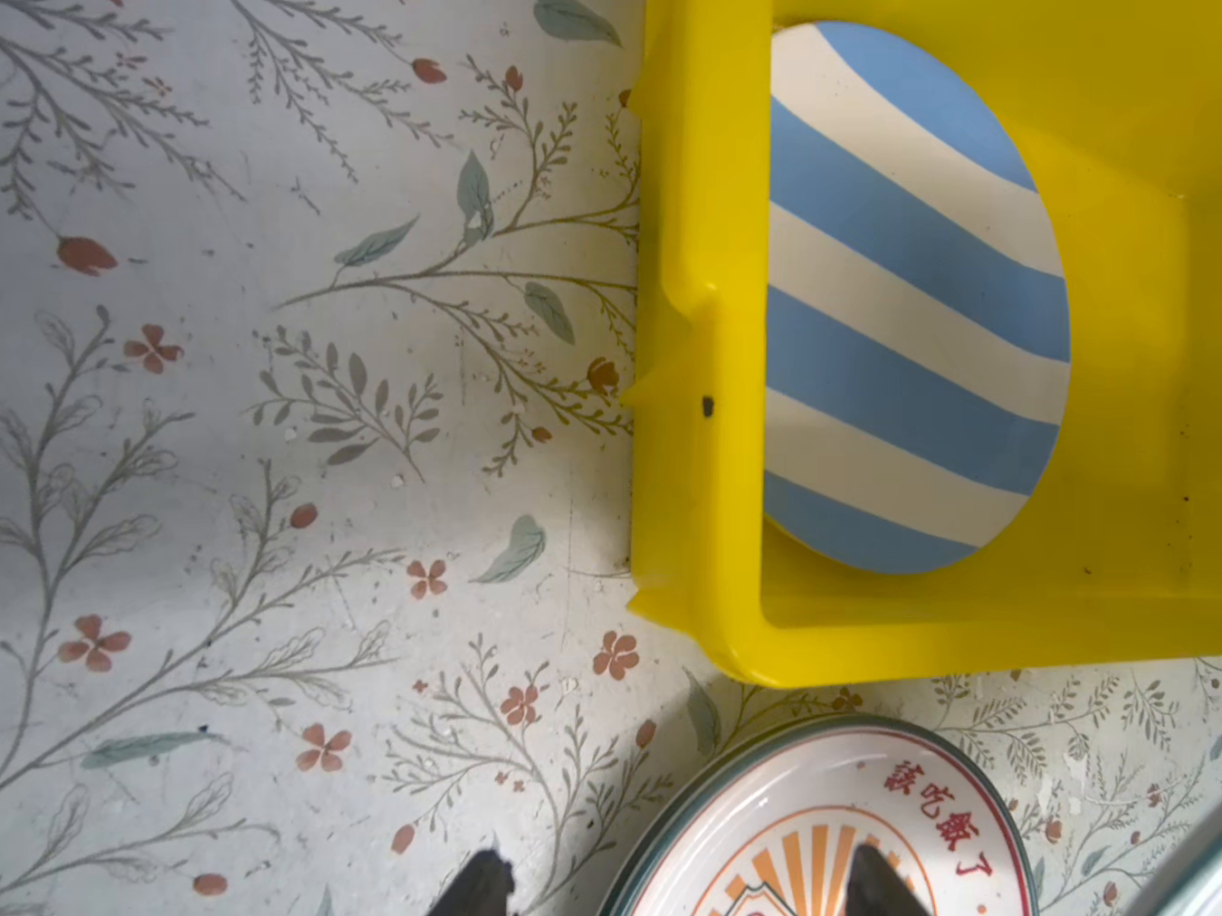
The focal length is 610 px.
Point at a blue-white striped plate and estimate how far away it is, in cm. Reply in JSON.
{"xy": [915, 268], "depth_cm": 25.6}
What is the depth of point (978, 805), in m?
0.247
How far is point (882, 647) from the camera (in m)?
0.141
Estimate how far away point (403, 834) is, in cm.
19.0
